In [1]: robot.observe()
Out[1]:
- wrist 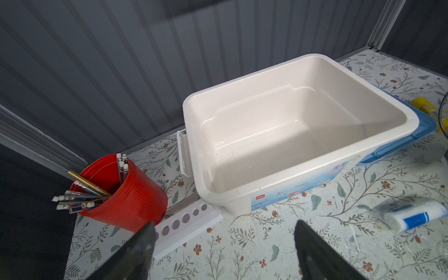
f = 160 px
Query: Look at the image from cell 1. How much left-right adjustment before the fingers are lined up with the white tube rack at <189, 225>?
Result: It's 6.5 centimetres to the left.
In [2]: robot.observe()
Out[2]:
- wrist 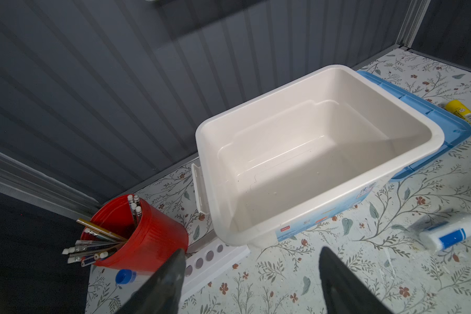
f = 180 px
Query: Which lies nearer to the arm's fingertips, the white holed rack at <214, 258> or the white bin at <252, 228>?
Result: The closer one is the white bin.
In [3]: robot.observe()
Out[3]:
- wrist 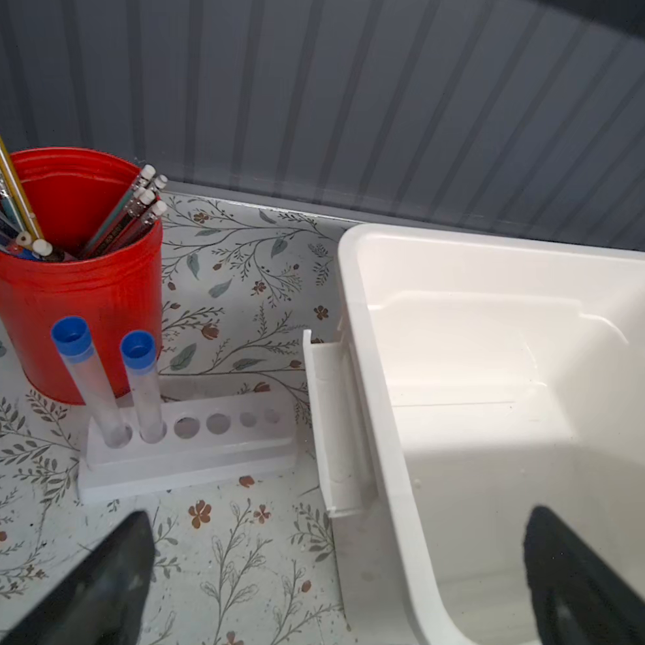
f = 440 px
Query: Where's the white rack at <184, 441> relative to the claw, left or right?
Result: Left, no doubt.
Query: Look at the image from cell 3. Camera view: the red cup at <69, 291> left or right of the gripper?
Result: Pretty sure it's left.
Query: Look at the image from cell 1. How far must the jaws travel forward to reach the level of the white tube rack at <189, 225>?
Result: 14.2 centimetres.
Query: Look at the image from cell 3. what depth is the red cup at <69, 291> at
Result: The camera is 25.4 centimetres from the red cup at <69, 291>.
